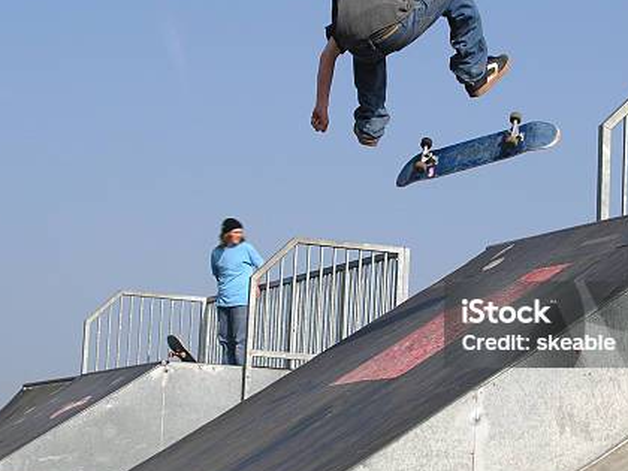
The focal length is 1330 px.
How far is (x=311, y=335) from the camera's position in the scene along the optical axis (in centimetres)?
1308

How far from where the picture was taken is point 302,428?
24.1 ft

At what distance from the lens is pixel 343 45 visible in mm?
7885

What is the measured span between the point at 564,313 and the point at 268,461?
1.75m

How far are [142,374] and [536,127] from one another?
220 inches

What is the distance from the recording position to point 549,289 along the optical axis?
22.7 feet

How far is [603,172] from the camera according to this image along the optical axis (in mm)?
8029

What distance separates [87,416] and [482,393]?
25.7 feet

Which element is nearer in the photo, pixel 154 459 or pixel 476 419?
pixel 476 419

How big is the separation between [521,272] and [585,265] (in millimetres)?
852

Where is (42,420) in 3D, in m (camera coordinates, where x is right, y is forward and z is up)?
(-2.92, 14.43, -2.00)

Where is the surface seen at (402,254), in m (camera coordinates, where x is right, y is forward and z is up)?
(0.85, 12.66, -0.19)

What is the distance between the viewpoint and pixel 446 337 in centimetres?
744

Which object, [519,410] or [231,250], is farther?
[231,250]

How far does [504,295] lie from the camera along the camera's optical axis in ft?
24.6

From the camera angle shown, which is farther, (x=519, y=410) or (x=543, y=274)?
(x=543, y=274)

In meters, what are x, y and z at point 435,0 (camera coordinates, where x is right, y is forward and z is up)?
(0.73, 7.92, 1.41)

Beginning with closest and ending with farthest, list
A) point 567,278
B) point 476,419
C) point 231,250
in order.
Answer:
point 476,419
point 567,278
point 231,250

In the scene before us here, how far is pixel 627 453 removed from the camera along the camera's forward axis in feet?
19.1

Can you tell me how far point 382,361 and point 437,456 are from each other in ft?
7.50

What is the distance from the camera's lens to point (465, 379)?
238 inches

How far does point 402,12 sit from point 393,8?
0.24ft

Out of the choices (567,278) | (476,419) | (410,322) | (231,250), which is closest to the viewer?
(476,419)
